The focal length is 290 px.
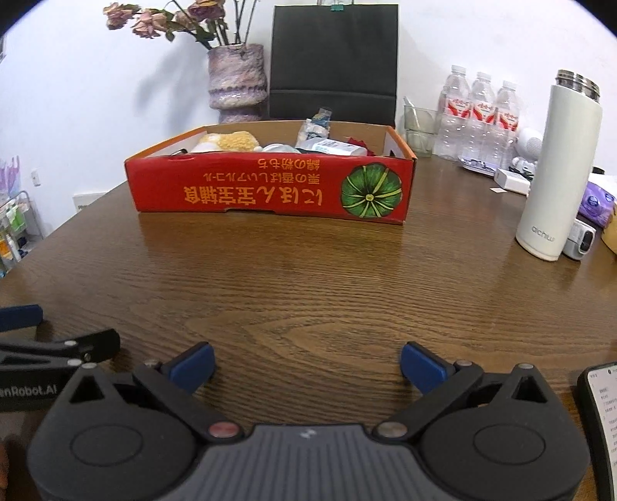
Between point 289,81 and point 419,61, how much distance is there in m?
0.295

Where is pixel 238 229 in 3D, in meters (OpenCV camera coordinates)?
(-0.069, -0.046, 0.270)

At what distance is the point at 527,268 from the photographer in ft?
0.746

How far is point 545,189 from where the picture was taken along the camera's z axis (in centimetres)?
20.7

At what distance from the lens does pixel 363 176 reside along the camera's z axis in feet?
0.815

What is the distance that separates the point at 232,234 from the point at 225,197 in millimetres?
52

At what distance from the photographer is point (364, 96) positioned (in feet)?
1.501

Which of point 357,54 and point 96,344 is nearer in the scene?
point 96,344

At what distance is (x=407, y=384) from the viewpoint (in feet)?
0.458

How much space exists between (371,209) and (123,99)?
34.96 inches

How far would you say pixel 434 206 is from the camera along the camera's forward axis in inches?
12.91

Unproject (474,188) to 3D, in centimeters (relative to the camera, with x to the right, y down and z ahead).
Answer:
(27.2, -14.6, 40.3)

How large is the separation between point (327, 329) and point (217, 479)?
0.136 meters

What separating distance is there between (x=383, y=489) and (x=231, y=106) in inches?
24.81

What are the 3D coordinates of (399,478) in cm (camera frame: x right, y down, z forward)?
(1.6, 3.7, 4.0)

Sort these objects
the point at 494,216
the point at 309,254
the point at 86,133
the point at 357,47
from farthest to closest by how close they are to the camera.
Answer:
the point at 86,133
the point at 357,47
the point at 494,216
the point at 309,254

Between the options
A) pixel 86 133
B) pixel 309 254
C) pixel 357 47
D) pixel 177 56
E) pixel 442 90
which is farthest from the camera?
pixel 86 133

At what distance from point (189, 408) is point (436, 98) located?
0.700 metres

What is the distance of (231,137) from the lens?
1.383 feet

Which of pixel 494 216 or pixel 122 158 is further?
pixel 122 158

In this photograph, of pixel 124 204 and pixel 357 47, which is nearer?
pixel 124 204

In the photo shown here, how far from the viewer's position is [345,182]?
0.256 m

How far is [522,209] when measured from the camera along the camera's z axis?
13.81 inches
